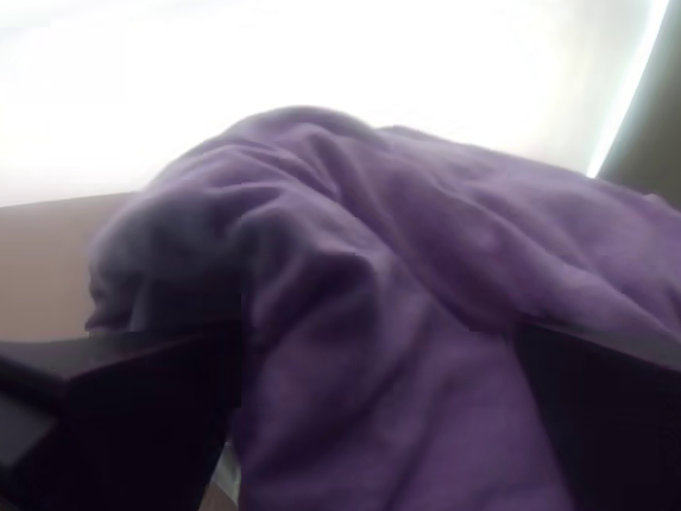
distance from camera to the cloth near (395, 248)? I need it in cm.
10.0
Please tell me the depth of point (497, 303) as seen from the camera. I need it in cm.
9.3
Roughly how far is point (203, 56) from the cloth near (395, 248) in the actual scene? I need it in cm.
48.5
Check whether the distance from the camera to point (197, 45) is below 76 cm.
yes
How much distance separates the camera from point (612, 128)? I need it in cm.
52.2
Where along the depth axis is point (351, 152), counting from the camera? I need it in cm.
11.1
